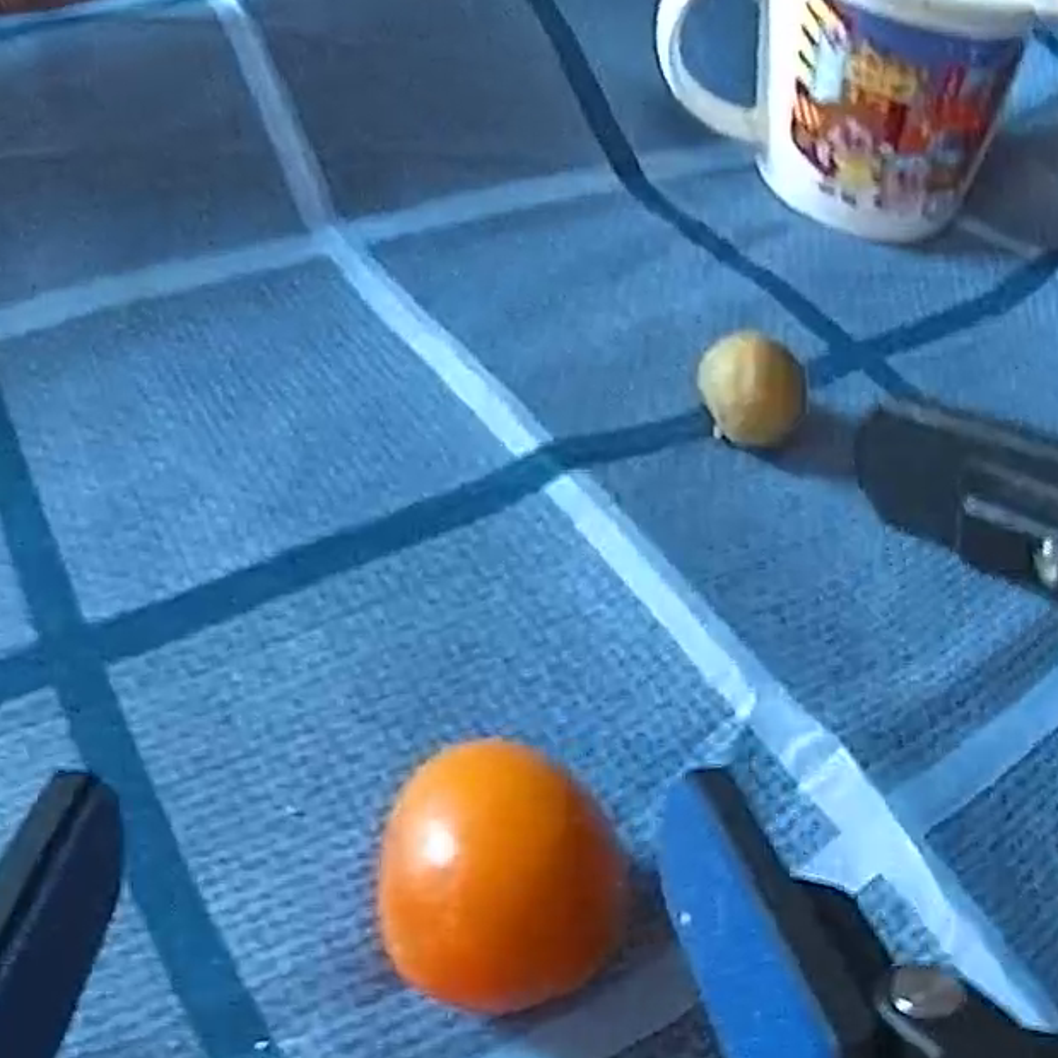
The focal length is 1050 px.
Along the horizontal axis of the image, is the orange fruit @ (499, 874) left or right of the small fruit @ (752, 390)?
left

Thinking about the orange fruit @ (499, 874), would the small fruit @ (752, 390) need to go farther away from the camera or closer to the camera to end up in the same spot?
closer

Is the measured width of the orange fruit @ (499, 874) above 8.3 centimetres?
no

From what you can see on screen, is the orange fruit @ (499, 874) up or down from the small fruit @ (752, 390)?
down

